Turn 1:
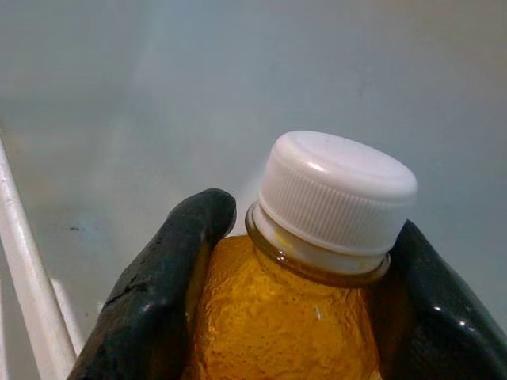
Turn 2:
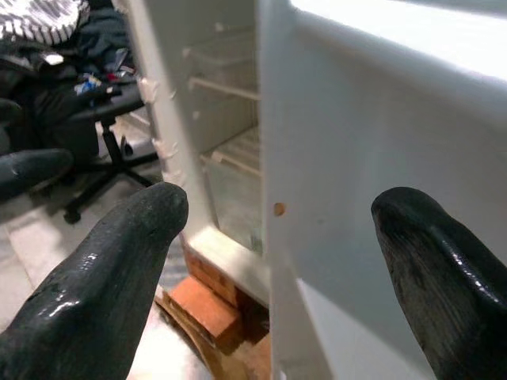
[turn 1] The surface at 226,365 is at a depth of 0.062 meters.
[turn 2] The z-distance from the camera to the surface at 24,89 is 0.982 meters.
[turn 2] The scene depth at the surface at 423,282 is 0.074 meters.
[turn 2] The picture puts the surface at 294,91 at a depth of 0.196 meters.
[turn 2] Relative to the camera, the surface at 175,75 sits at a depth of 0.613 meters.
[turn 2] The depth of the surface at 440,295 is 0.068 meters.
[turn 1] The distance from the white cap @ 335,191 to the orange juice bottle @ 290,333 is 0.029 meters.
